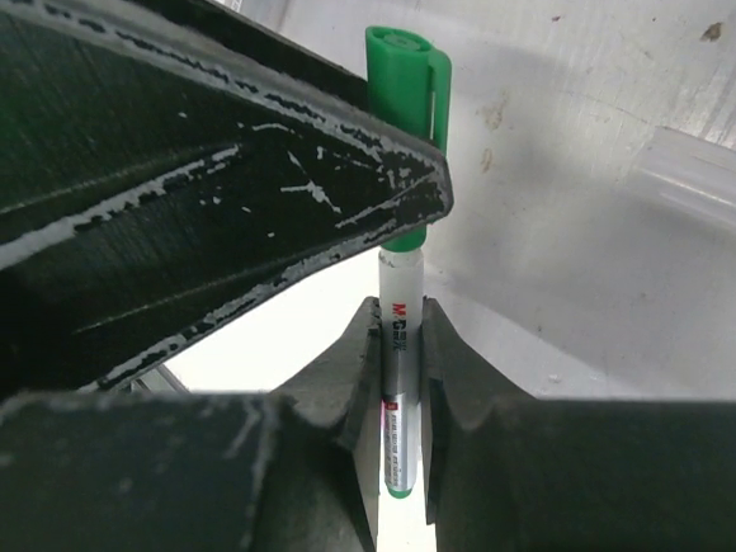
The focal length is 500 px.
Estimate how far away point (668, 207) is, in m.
0.114
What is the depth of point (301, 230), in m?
0.078
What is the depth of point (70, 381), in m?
0.072
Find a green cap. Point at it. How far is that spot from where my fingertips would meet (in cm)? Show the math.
Where the fingertips would meet: at (403, 309), depth ≈ 14.9 cm
Green cap: at (407, 70), depth ≈ 8.1 cm
Forward = object depth − fingertip depth = 8.1 − 14.9 = -6.8 cm
Right of the fingertips ≈ 0.1 cm
Down from the fingertips ≈ -4.7 cm
Distance = √(forward² + right² + down²) = √((-6.8)² + 0.1² + (-4.7)²) = 8.3 cm
